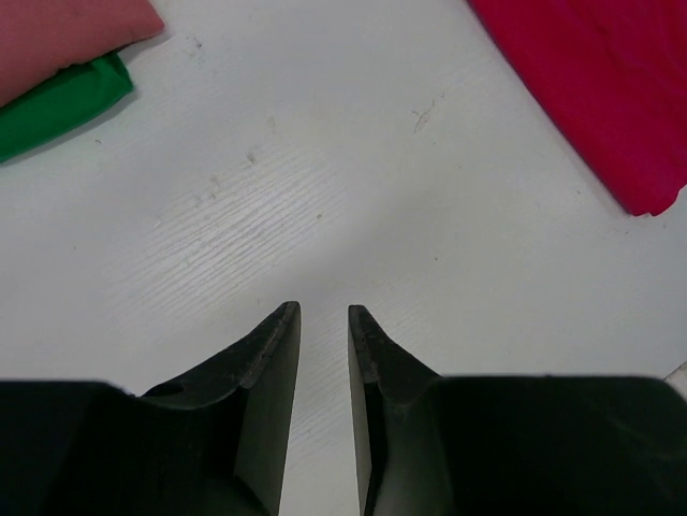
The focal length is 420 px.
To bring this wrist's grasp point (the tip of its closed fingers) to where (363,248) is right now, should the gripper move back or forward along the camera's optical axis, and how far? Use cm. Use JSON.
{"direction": "forward", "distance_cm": 15.8}

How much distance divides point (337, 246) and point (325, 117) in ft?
0.306

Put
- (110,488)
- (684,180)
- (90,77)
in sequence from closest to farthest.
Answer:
1. (110,488)
2. (90,77)
3. (684,180)

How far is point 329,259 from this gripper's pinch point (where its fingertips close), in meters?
0.156

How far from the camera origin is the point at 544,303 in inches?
12.91

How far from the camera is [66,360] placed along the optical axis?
282 mm

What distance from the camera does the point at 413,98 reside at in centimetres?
31.1

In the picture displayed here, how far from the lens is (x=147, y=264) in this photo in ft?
0.945

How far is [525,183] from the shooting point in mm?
324

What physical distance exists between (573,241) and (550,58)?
141 millimetres

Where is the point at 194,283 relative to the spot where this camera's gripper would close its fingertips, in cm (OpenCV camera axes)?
(-9.5, -0.4, 14.3)

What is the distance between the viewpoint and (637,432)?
32 millimetres

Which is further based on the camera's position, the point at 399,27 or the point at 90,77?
the point at 399,27

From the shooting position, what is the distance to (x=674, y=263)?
343 millimetres

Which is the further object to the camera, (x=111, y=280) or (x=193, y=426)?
(x=111, y=280)

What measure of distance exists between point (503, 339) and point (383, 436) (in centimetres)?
29.6

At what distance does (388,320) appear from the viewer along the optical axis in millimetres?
311

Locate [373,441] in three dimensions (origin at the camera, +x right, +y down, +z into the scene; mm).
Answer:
(6, 29, 68)

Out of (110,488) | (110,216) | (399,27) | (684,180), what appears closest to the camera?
(110,488)

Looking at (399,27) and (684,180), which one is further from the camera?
(684,180)

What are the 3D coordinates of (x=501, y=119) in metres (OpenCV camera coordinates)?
(0.125, -0.111, 0.321)

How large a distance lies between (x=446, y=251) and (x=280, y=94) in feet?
0.545

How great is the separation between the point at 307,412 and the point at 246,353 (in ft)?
0.739

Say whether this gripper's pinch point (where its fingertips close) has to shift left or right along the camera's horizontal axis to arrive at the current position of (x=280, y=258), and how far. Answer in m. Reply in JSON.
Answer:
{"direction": "left", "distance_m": 0.036}

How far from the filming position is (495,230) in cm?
32.1

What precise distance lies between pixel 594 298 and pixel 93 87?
392 mm

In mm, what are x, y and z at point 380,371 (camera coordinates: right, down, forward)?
(9, 22, 86)
